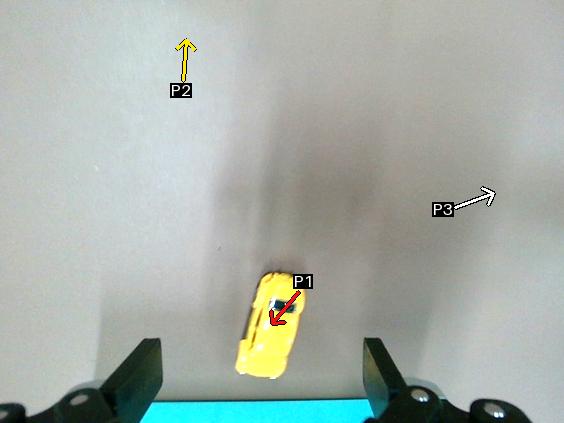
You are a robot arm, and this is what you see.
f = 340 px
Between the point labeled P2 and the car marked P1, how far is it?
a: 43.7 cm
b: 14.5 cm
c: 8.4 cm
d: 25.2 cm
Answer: d
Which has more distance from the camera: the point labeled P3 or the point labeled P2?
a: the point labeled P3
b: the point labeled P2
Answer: a
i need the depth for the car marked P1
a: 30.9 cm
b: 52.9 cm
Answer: a
